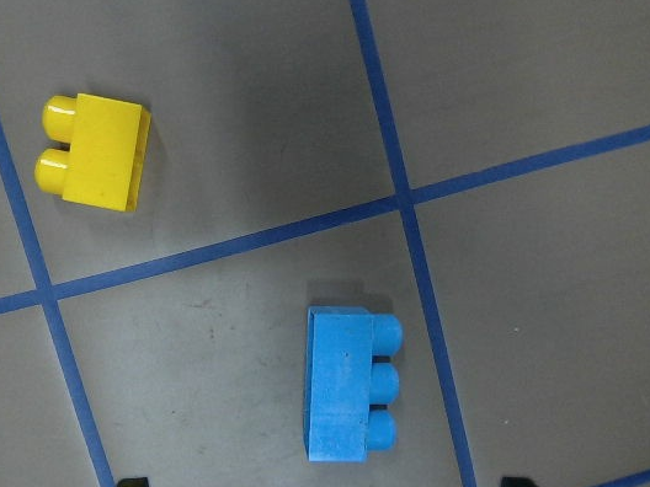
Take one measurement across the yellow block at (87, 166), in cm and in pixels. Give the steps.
True span ≈ 5.9 cm
Edges: (82, 203), (99, 98)
Span in pixels = √((99 − 82)² + (203 − 98)²) = 106 px
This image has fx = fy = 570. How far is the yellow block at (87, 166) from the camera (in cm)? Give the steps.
Depth = focal length × true span / span in pixels = 570 × 5.9 / 106 = 31.7 cm
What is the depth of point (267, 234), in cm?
34.3
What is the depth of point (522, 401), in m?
0.370
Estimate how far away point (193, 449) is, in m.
0.357
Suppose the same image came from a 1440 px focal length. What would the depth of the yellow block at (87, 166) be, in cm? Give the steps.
Depth = focal length × true span / span in pixels = 1440 × 5.9 / 106 = 80.2 cm
